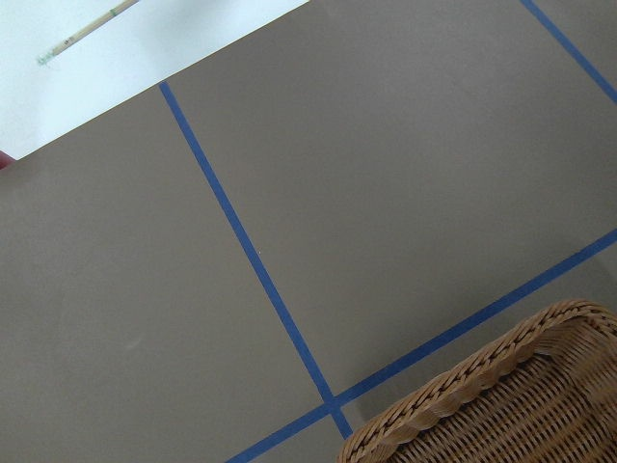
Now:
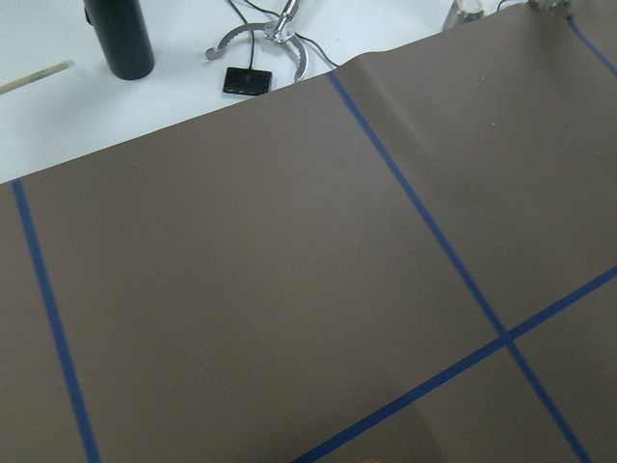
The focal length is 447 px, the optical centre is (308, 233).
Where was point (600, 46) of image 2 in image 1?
out of view
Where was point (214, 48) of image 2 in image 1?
out of view
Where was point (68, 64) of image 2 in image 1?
out of view
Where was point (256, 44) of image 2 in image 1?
out of view
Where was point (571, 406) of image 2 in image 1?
out of view
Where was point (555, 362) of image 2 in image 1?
out of view
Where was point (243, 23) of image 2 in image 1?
out of view
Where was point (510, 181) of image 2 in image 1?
out of view
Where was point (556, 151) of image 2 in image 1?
out of view
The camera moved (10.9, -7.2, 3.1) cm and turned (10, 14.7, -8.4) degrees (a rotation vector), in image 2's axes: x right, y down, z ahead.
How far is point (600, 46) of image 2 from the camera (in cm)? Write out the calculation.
Same point in image 1: out of view, so can't triangulate
Depth by eye ≈ 76.2 cm
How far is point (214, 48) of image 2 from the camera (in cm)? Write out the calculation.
Same point in image 1: out of view, so can't triangulate
Depth by eye ≈ 72.8 cm
